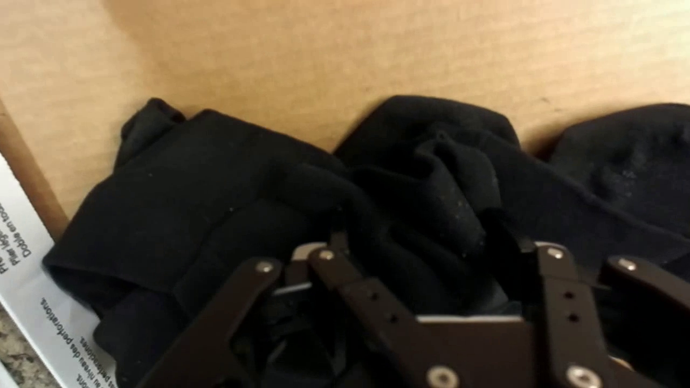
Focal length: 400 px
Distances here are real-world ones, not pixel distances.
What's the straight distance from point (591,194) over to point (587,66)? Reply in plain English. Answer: About 55 mm.
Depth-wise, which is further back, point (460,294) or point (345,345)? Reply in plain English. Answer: Point (460,294).
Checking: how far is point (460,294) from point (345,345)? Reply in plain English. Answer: Straight line: 63 mm.
